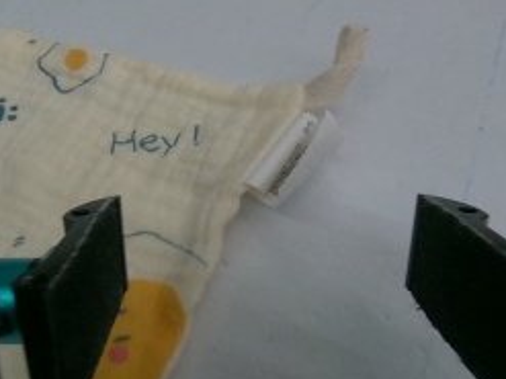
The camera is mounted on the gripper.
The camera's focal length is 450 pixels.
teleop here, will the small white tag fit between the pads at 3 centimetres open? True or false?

True.

